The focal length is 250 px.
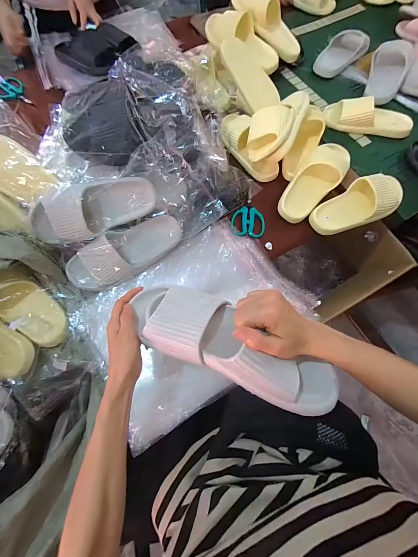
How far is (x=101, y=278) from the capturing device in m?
0.551

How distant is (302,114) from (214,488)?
80.3 centimetres

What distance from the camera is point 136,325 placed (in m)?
0.399

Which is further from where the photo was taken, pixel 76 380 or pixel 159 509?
pixel 76 380

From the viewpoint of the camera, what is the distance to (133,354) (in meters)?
0.371

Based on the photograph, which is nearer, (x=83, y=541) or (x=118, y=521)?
(x=83, y=541)

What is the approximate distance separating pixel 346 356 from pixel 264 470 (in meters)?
0.187

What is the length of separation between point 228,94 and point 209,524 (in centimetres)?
99.0

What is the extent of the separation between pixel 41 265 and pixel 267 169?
591 millimetres

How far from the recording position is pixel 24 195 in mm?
544

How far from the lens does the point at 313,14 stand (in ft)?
3.341

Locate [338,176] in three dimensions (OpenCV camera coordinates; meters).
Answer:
(0.323, -0.254, 0.630)

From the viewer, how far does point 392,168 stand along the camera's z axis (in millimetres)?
721

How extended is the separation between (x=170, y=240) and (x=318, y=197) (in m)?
0.394

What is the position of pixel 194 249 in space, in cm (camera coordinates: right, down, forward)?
(-3.3, -6.8, 59.5)

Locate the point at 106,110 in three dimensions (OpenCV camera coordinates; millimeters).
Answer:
(-201, -330, 498)

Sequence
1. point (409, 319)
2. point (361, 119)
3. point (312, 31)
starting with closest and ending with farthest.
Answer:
point (361, 119), point (312, 31), point (409, 319)

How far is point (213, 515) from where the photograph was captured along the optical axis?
311 mm

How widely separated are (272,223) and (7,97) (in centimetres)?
95.4

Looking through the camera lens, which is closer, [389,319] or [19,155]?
[19,155]

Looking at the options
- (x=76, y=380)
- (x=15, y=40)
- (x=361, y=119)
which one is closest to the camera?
(x=76, y=380)

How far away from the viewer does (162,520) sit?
376mm

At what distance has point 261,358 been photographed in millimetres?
307
